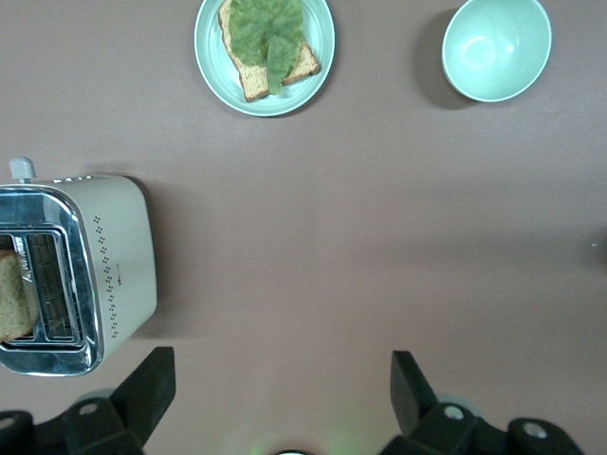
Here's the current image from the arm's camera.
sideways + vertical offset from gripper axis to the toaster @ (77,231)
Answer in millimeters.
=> 261 mm left, 38 mm up
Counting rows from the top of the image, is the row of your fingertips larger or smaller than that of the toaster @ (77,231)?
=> larger
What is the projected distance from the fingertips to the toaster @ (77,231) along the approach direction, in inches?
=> 10.6 in
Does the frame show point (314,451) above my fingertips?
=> no
